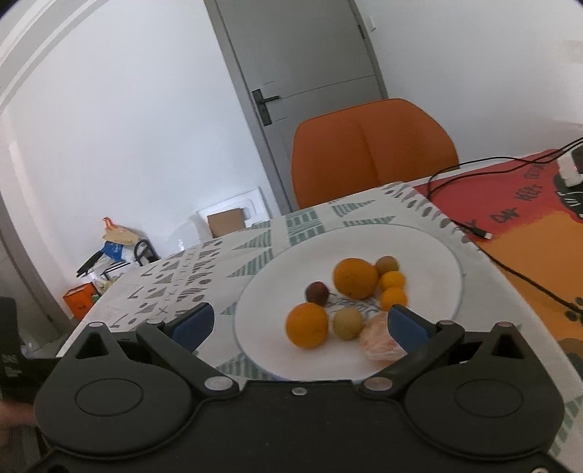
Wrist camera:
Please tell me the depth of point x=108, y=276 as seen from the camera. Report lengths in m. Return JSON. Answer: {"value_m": 1.69}
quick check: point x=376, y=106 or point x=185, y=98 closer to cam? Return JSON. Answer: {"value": "point x=376, y=106"}
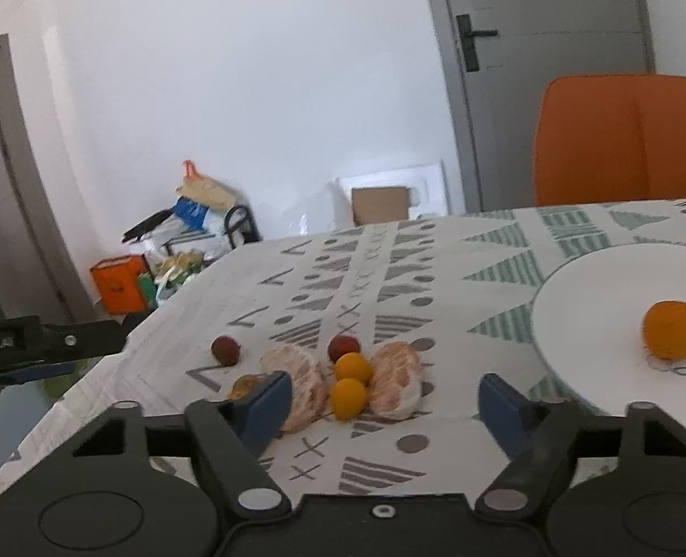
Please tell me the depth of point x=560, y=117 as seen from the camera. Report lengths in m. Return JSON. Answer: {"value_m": 0.62}
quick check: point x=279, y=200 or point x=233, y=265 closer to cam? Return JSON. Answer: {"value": "point x=233, y=265"}
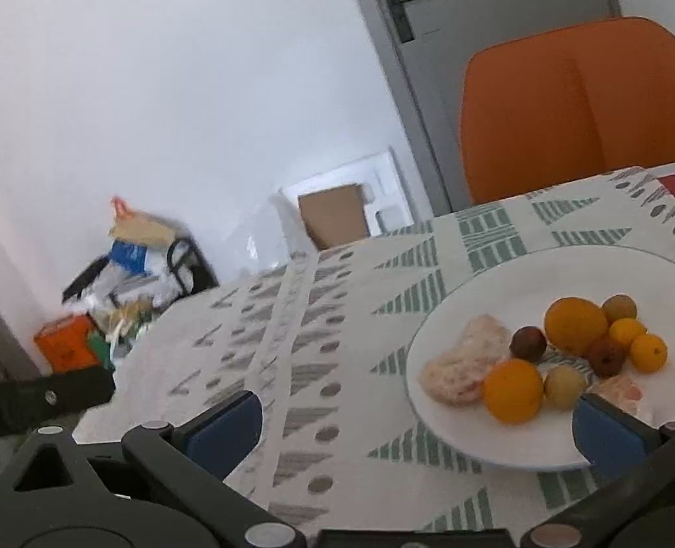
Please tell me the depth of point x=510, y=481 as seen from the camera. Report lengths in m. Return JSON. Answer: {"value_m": 0.25}
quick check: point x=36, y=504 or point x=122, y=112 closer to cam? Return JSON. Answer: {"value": "point x=36, y=504"}
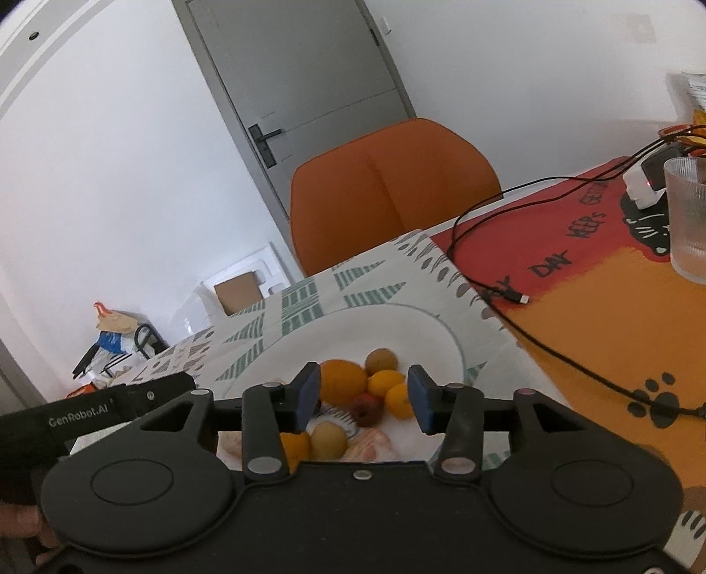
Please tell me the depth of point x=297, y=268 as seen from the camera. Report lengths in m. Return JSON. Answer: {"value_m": 1.75}
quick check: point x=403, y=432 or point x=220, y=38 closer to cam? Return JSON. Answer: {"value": "point x=403, y=432"}
